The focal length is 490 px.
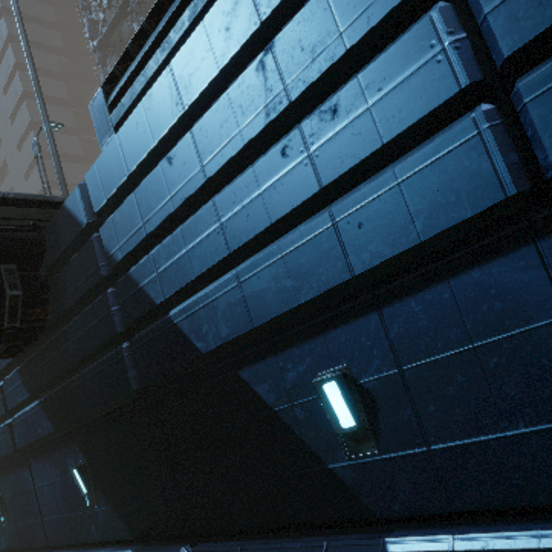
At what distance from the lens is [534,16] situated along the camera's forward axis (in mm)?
3438

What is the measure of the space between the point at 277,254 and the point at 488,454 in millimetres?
2770

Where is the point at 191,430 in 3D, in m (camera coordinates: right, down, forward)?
(-1.17, 2.19, 6.78)

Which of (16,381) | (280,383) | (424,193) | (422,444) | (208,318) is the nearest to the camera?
(424,193)

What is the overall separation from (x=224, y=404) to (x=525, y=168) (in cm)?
441

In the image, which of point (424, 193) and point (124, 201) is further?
point (124, 201)

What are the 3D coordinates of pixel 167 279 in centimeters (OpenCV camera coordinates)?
(-144, 7, 664)

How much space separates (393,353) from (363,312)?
503mm

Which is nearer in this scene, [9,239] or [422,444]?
[422,444]

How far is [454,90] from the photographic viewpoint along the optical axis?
3836mm

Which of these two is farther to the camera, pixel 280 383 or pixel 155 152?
pixel 155 152

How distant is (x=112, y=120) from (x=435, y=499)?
24.0 feet

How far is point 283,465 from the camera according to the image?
5554 millimetres

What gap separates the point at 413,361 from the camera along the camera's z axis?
14.3 ft

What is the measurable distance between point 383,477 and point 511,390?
1595 millimetres

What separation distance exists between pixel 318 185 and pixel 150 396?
4498mm

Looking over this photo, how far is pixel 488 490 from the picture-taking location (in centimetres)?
390

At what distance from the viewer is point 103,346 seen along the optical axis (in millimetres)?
8067

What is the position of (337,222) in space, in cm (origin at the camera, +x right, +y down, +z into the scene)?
(59, -49, 465)

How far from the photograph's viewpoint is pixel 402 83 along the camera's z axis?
414 centimetres

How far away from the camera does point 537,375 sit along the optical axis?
11.9 feet

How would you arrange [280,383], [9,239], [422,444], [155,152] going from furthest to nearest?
[9,239] > [155,152] > [280,383] > [422,444]

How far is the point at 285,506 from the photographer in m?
5.56
